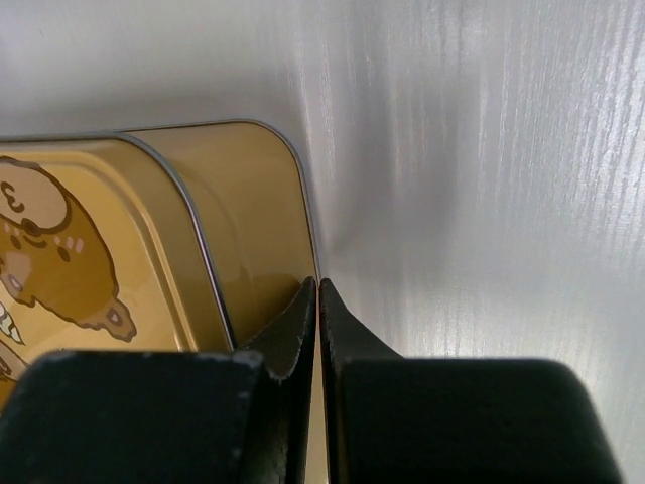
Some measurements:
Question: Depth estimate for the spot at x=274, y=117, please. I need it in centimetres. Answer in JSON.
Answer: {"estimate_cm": 13.6}

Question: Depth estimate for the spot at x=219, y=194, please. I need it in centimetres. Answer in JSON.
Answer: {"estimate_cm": 10.5}

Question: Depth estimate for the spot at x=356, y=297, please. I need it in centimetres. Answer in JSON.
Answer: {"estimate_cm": 16.0}

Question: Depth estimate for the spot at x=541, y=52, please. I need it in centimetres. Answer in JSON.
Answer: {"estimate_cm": 10.1}

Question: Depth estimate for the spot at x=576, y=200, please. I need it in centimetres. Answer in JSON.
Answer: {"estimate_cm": 11.4}

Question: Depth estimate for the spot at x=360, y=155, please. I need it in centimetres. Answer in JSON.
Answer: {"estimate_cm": 13.2}

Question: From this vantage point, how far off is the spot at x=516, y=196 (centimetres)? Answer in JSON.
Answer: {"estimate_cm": 11.9}

